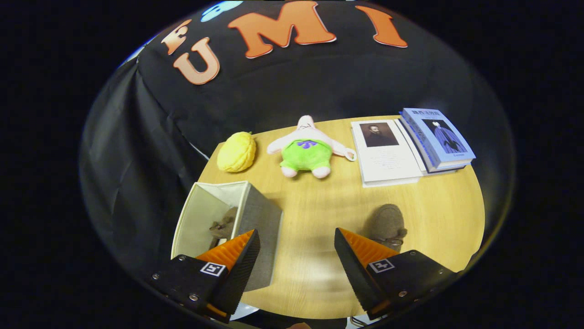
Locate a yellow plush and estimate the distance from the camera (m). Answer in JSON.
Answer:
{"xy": [237, 152], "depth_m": 0.482}

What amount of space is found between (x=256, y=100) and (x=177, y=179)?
2.673 feet

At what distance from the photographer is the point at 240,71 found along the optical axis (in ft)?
1.58

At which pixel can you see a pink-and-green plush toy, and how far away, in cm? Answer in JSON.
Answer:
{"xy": [306, 148], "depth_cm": 37.0}

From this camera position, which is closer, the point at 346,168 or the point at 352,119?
the point at 346,168

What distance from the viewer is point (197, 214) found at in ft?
1.02

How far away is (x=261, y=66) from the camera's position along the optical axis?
459 mm

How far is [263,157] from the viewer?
1.848 ft

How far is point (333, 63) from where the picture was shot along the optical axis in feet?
1.35

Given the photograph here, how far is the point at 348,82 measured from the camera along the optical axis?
0.47 meters

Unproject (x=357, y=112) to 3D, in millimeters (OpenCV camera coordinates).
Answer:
(269, -294, 579)

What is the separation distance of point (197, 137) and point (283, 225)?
0.94m

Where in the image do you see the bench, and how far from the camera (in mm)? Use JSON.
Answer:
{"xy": [319, 201], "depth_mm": 383}

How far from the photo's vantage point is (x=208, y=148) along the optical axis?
0.95 meters

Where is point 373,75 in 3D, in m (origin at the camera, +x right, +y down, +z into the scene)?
(0.302, -0.426, 0.411)

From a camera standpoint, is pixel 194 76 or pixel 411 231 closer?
pixel 411 231

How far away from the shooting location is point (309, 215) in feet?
1.20

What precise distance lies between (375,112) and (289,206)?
0.57 m

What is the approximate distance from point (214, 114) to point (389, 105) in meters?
0.89

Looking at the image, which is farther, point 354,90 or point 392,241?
point 354,90
